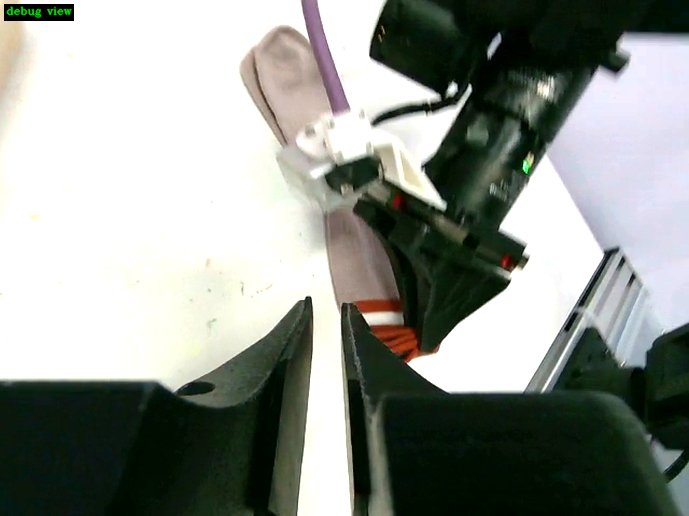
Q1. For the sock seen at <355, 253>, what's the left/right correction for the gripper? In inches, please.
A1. 0.6 inches right.

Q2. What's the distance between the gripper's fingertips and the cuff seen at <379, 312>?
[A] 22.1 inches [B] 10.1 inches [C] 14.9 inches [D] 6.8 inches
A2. D

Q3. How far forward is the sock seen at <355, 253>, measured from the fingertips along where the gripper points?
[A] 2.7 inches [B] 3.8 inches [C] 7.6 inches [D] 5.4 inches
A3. D

